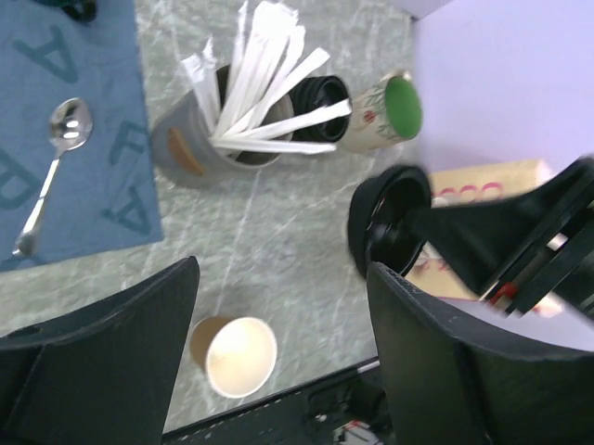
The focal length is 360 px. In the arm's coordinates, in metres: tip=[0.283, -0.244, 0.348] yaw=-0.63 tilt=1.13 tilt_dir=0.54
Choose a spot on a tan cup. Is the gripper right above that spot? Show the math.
Tan cup: at (234, 349)
Spot straight below the gripper: (101, 261)
Offset right in the picture ≈ 0.140 m
Offset up in the picture ≈ -0.104 m
Picture right, in the arm's axes = (cos(yaw), sin(yaw)) = (cos(-0.63), sin(-0.63)) = (0.808, -0.589)
Picture up, in the arm's axes = (-sin(yaw), cos(yaw)) = (0.589, 0.808)
Move = offset right × picture right + offset up × picture up = 0.140 × (0.808, -0.589) + (-0.104) × (0.589, 0.808) = (0.052, -0.166) m
New position = tip + move = (0.283, -0.244) + (0.052, -0.166) = (0.335, -0.410) m
Distance to move = √(0.052² + (-0.166)²) = 0.174 m
Lined up (within 0.02 m)? 0.174 ≥ 0.02, so no
